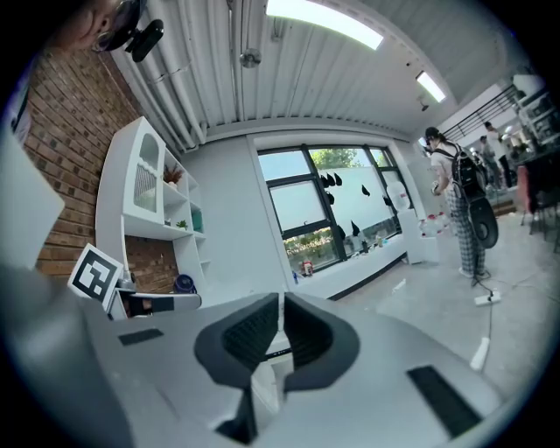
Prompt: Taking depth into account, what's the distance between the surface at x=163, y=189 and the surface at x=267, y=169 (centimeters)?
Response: Approximately 155.6 cm

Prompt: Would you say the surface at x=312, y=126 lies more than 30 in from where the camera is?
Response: Yes

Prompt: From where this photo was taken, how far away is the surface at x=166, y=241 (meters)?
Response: Approximately 0.962 m

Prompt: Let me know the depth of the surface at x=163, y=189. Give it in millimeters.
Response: Approximately 742 mm

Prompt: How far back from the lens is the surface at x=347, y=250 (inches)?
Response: Approximately 80.4 in

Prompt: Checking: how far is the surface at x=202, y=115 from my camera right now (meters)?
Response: Approximately 1.328 m

